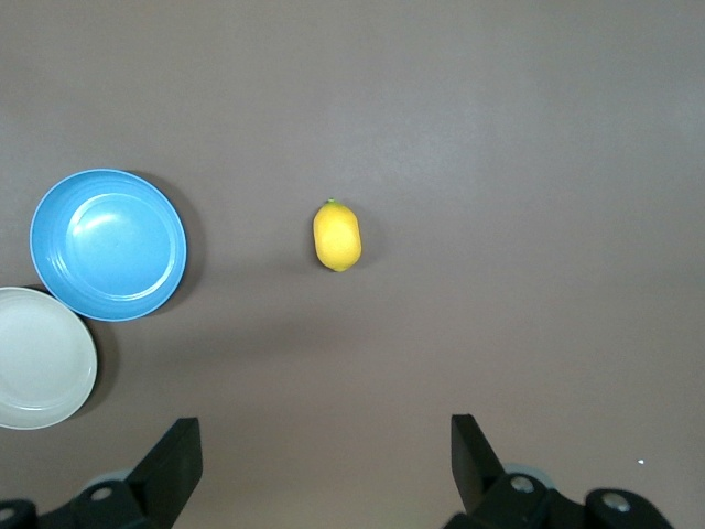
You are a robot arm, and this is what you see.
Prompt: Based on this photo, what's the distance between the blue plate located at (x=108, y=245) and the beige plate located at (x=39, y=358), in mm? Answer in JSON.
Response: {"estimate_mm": 187}

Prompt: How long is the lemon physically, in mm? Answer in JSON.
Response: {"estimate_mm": 94}

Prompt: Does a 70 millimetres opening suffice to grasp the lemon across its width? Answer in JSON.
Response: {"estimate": true}

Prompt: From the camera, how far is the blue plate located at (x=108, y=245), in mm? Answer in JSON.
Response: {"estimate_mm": 557}

